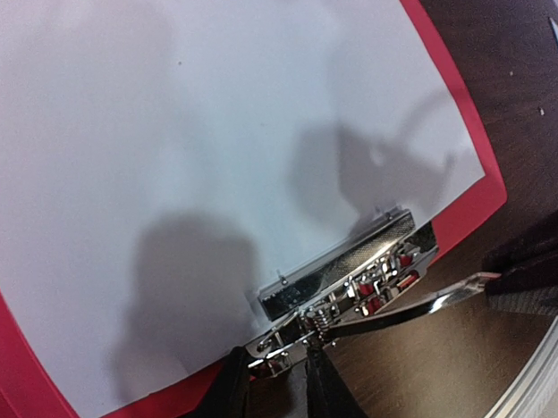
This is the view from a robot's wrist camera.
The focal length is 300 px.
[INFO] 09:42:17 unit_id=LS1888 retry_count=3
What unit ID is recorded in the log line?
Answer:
LS1888
Depth of the metal clip at (x=351, y=271) from the viewer, in centimeters? Return JSON.
Answer:
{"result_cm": 10.8}
Which one is more distant from the lens: the point at (x=332, y=230) or the point at (x=92, y=241)? Return JSON.
Answer:
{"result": "point at (x=332, y=230)"}
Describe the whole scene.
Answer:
A pale sheet with a red border behind it lies on a dark brown surface, with a shiny metal clip mechanism at its lower edge. Dark gripper fingers reach in from the bottom, and a metal strip extends from the clip toward a dark object on the right. Soft shadows fall across the sheet.
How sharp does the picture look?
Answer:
Slightly soft and grainy
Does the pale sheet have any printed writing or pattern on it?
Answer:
No, it looks plain, with only shadows and a few tiny specks showing on it.
